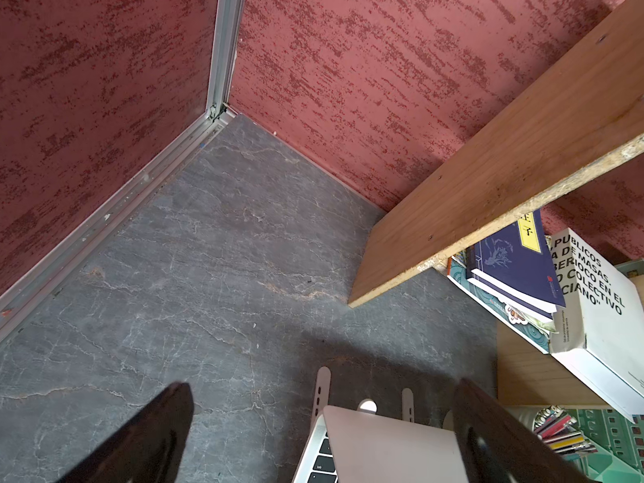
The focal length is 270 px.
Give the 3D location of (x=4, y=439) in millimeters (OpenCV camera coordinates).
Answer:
(-321, 187, 272)

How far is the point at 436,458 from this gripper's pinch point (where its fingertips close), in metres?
0.281

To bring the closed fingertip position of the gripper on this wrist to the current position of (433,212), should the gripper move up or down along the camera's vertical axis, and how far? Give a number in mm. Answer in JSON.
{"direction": "up", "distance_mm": 90}

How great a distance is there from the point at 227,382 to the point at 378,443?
0.702ft

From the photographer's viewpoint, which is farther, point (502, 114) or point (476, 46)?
point (476, 46)

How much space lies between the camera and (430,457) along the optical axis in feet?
0.937

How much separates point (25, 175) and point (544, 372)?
83.5cm

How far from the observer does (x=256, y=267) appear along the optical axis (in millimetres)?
465

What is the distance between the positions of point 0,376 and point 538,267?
2.139 ft

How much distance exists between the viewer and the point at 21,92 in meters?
0.246

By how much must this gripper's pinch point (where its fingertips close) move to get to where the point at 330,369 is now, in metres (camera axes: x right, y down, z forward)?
(0.014, 0.147, 0.351)

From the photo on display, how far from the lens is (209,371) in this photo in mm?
371

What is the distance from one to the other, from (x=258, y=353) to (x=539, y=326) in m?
0.390

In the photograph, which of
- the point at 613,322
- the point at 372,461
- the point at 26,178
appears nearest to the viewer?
the point at 372,461

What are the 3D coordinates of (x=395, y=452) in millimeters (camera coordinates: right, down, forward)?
(73, 196, 271)

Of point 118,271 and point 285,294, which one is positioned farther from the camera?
point 285,294

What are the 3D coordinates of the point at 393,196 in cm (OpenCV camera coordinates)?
(17.4, -10.4, 66.2)

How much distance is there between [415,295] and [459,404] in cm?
53.3

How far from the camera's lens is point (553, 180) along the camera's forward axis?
234mm

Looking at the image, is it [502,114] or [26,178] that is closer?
[26,178]

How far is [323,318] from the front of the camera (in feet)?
1.575

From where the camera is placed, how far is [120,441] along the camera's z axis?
2.66 inches

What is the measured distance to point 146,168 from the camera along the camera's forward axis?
1.653ft

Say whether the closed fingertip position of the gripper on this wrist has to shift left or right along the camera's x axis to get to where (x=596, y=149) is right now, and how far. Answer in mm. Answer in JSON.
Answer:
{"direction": "right", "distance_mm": 217}

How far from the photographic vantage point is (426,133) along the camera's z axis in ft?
1.729

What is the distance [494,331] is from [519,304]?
1.228ft

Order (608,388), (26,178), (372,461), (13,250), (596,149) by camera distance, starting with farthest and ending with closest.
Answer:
(608,388)
(13,250)
(26,178)
(372,461)
(596,149)
